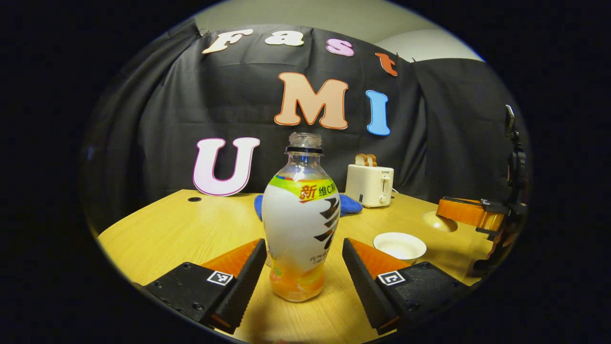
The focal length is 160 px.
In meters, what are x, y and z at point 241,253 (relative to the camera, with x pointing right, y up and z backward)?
(-0.053, -0.075, -0.103)

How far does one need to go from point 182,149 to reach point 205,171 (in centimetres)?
18.2

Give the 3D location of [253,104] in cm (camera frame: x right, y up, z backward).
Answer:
(-22.8, 35.0, -58.7)

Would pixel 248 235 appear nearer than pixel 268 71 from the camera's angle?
Yes

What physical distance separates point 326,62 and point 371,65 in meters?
0.330

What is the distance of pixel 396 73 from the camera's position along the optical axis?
0.700m

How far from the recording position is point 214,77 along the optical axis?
49.7 centimetres

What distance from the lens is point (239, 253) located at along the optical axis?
104 mm

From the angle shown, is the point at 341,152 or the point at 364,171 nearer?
the point at 364,171

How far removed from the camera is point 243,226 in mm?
310

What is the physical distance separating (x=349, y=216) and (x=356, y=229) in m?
0.084

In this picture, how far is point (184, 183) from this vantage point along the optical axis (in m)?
0.540

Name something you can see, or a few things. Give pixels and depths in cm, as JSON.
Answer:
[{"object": "bottle", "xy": [301, 220], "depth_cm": 9.6}, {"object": "tabletop", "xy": [190, 229], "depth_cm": 24.2}]

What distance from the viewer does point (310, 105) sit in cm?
65.5

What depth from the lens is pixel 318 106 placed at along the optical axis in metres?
0.670

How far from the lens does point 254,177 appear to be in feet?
2.093

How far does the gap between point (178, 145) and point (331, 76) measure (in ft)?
2.881

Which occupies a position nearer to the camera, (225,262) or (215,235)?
(225,262)
